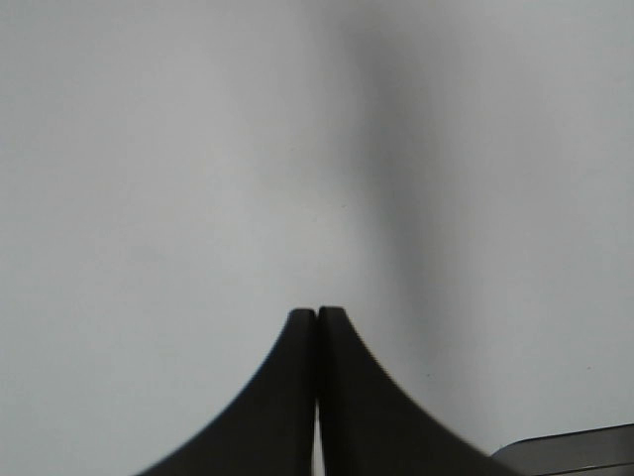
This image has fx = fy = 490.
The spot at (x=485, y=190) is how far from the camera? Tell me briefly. 308 mm.
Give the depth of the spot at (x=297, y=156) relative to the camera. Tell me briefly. Depth: 311 mm.
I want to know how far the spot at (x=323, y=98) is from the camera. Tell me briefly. Around 303 mm.
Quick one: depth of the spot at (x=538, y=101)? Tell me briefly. Close to 295 mm.
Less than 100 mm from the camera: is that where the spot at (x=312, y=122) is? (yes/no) no
